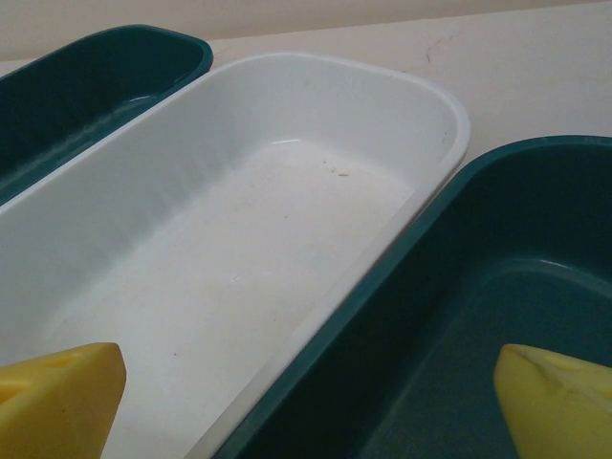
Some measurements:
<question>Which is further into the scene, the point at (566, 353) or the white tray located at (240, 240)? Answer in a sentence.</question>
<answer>Of the point at (566, 353) and the white tray located at (240, 240), the more distant from the viewpoint is the white tray located at (240, 240).</answer>
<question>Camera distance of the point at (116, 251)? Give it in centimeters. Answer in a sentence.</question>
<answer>The camera sees the point at (116, 251) at a depth of 22.1cm.</answer>
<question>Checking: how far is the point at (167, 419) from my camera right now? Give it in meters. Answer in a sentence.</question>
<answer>From where the picture was taken, the point at (167, 419) is about 0.162m away.</answer>
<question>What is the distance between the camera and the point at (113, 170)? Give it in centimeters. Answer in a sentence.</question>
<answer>The range from the camera to the point at (113, 170) is 20.5cm.</answer>
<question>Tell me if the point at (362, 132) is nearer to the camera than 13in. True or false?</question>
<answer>True.</answer>
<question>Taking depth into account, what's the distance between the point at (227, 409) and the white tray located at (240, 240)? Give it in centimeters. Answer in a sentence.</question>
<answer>The real-world distance between the point at (227, 409) and the white tray located at (240, 240) is approximately 13.0cm.</answer>
